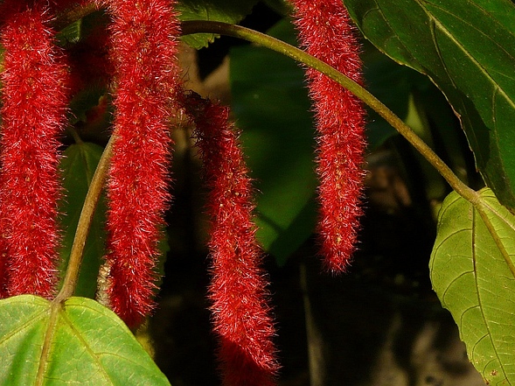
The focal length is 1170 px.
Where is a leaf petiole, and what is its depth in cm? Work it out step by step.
Pixel: (346, 84)
Edges: (184, 21), (477, 194)
Apparent size = sqrt((477 - 184)^2 + (194 - 21)^2) = 340 px
True size ≈ 16.8 cm
Depth = focal length * true size / apparent size = 1170 * 16.8 / 340 = 57.8 cm
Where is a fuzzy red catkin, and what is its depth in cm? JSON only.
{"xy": [39, 51], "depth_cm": 50.5}
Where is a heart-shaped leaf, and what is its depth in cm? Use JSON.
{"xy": [512, 103], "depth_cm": 52.5}
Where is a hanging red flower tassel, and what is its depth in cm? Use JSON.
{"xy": [139, 116], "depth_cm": 49.5}
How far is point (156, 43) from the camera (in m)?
0.51
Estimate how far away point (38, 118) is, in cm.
50.5
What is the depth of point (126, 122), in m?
0.49
